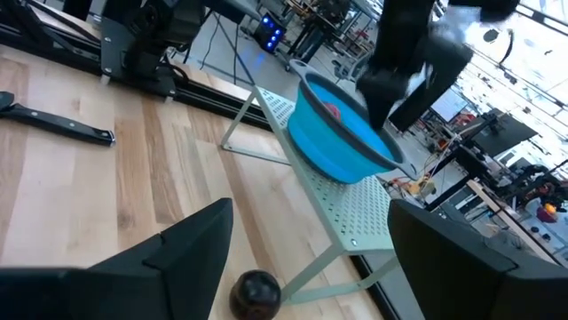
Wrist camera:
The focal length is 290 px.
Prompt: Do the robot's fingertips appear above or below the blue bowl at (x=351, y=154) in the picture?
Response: below

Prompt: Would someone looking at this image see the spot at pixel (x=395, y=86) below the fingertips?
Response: no

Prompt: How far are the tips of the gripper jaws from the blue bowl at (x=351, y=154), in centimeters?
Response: 25.6

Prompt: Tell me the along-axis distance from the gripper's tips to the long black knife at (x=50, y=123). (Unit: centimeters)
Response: 24.1

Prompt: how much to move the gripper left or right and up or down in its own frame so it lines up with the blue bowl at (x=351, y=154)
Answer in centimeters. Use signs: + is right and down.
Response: (7.0, 5.9)

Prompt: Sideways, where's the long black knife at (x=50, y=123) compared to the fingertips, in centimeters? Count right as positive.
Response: -29.3

